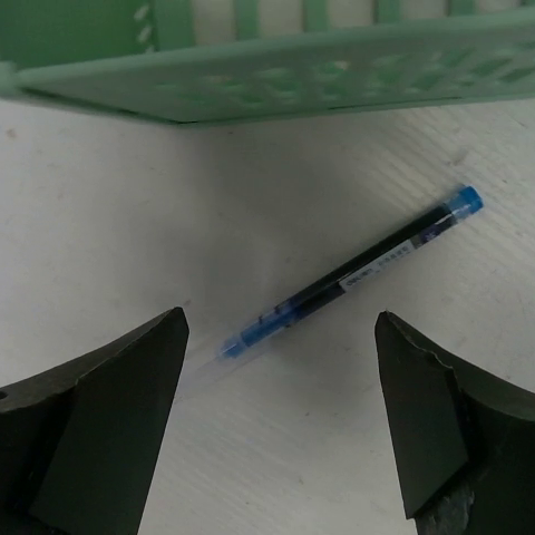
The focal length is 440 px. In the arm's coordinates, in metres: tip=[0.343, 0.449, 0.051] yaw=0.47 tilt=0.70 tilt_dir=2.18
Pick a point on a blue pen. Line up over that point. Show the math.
Blue pen: pixel (354, 280)
Where the gripper would land: (288, 307)
Gap right in the image ≈ 0.025 m
Gap up in the image ≈ 0.012 m
Image right, in the arm's axes = (cos(yaw), sin(yaw)) = (cos(0.47), sin(0.47)) = (0.892, 0.453)
Image up, in the arm's axes = (-sin(yaw), cos(yaw)) = (-0.453, 0.892)
Move = gap right × image right + gap up × image up = 0.025 × (0.892, 0.453) + 0.012 × (-0.453, 0.892) = (0.017, 0.022) m
Target = tip + move = (0.343, 0.449) + (0.017, 0.022) = (0.360, 0.471) m
Distance to move = √(0.017² + 0.022²) = 0.028 m
Lined up before moving (within 0.02 m)? 0.028 ≥ 0.02, so no
